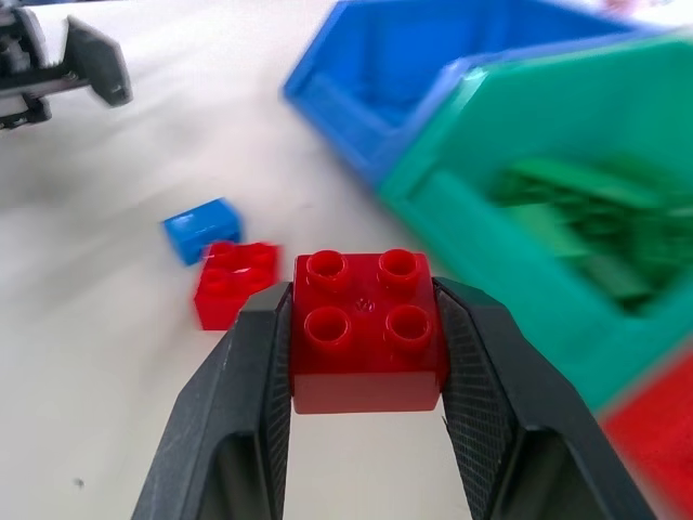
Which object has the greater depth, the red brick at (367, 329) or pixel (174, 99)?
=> pixel (174, 99)
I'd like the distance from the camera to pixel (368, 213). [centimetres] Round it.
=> 23cm
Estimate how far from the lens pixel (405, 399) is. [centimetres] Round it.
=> 9cm
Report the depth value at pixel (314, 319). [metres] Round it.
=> 0.09m
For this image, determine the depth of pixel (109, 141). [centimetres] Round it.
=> 29cm
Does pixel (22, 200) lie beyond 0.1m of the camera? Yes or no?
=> yes
